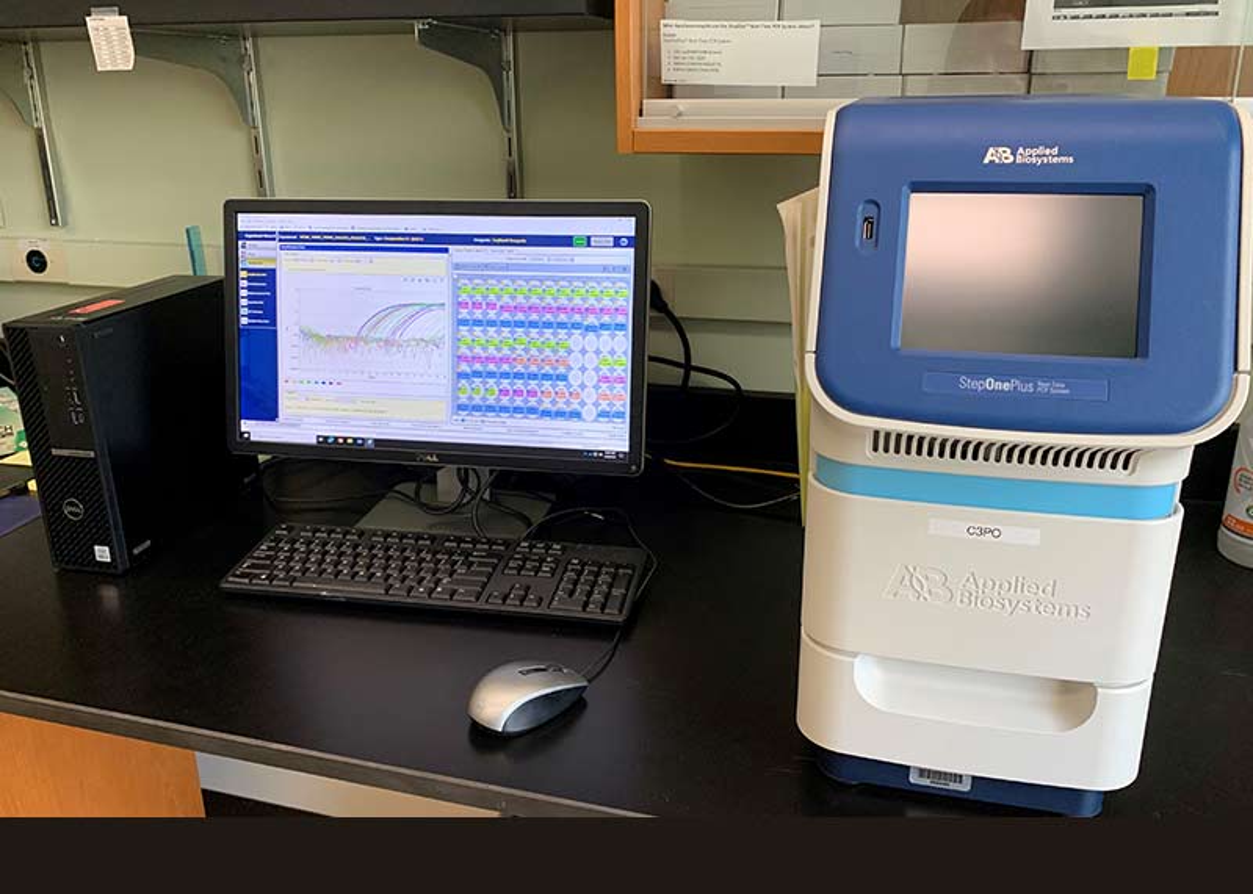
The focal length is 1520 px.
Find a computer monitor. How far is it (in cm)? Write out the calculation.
Pixel: (440, 331)
Edges: (227, 321), (644, 340)
Size in pixels = √((644 - 227)² + (340 - 321)²) = 417 px
Physical size ≈ 46.0 cm
Distance = focal length · physical size / size in pixels = 1520 · 46.0 / 417 = 167.7 cm
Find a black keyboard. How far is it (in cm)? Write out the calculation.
Pixel: (445, 572)
Edges: (241, 562), (639, 581)
Size in pixels = √((639 - 241)² + (581 - 562)²) = 398 px
Physical size ≈ 41.6 cm
Distance = focal length · physical size / size in pixels = 1520 · 41.6 / 398 = 158.9 cm
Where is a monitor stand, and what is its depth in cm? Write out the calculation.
Pixel: (458, 519)
Edges: (367, 512), (547, 511)
Size in pixels = √((547 - 367)² + (512 - 511)²) = 180 px
Physical size ≈ 20.9 cm
Distance = focal length · physical size / size in pixels = 1520 · 20.9 / 180 = 176.5 cm
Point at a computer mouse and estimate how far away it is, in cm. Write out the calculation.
Pixel: (523, 695)
Edges: (470, 711), (586, 678)
Size in pixels = √((586 - 470)² + (711 - 678)²) = 121 px
Physical size ≈ 10.9 cm
Distance = focal length · physical size / size in pixels = 1520 · 10.9 / 121 = 136.9 cm
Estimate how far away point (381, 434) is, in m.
1.705
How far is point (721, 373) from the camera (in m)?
1.934
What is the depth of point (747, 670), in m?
1.459
